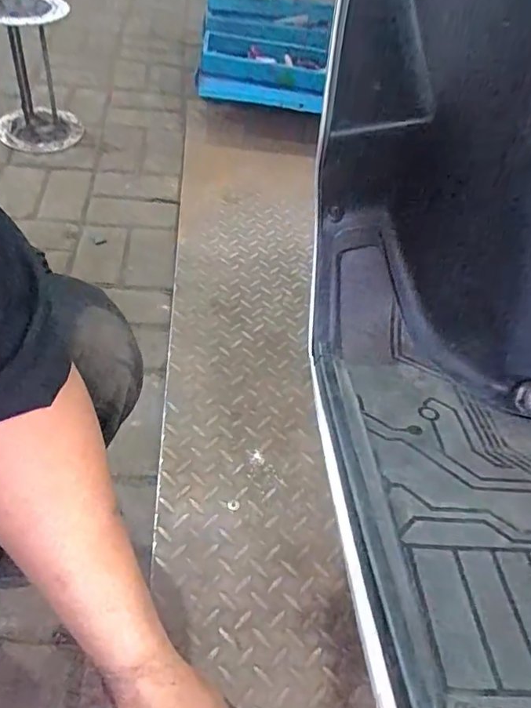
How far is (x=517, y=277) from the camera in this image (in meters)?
0.440

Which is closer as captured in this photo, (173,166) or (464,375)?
(464,375)

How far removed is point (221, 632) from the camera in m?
0.607

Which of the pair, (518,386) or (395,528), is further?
(518,386)

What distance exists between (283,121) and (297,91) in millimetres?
106

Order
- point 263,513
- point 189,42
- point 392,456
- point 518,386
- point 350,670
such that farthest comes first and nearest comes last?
1. point 189,42
2. point 263,513
3. point 350,670
4. point 518,386
5. point 392,456

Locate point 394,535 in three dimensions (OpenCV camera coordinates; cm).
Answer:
(8.2, 11.7, 32.4)

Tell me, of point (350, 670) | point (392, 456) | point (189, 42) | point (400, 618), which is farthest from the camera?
point (189, 42)

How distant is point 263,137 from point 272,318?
0.729 metres

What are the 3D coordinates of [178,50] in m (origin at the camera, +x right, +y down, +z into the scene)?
(-0.322, -1.089, 1.987)

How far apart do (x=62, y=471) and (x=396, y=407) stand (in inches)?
10.17

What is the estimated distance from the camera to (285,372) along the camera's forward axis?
91.1 cm

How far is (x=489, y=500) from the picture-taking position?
0.355 m

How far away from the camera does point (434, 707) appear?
0.246 metres

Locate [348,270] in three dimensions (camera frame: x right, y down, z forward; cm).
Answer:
(7.3, -7.3, 48.0)

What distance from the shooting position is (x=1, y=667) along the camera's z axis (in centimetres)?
54.5

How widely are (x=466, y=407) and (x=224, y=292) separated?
26.45 inches

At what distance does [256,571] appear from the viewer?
0.666 meters

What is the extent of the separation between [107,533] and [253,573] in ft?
1.287

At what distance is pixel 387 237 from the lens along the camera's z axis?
471 mm

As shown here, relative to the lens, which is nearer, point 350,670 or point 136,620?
point 136,620

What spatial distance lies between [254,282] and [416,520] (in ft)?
2.572

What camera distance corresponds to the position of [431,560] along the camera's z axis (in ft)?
1.029
